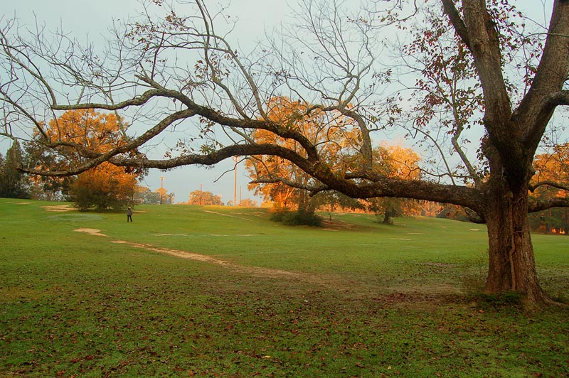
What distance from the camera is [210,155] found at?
8766 mm

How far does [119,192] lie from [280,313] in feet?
135

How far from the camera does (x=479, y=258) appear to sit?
18.5 m

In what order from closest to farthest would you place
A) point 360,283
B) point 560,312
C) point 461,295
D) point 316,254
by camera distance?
1. point 560,312
2. point 461,295
3. point 360,283
4. point 316,254

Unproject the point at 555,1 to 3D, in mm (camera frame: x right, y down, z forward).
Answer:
(5893, -4081, 8977)

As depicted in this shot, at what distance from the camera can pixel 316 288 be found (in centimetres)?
1145

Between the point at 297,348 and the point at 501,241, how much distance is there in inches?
205

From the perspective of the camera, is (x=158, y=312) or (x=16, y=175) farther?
(x=16, y=175)

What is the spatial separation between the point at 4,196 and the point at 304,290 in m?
68.6

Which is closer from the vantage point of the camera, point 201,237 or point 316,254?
point 316,254

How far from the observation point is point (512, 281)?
8602 mm

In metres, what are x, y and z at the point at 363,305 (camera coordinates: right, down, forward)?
(1.76, 2.60, 9.15)

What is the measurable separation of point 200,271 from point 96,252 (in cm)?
732

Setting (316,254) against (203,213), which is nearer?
(316,254)

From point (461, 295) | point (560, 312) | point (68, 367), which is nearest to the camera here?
point (68, 367)

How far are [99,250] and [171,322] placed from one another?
1398cm

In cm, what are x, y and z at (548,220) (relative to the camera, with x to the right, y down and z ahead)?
(3717, 446, 5816)

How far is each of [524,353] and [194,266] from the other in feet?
38.2

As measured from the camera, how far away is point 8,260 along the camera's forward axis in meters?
14.8

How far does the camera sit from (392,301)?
31.5 ft

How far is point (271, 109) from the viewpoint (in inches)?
406

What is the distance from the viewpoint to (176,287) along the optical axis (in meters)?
11.1

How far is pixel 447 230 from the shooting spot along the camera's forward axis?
6156 centimetres
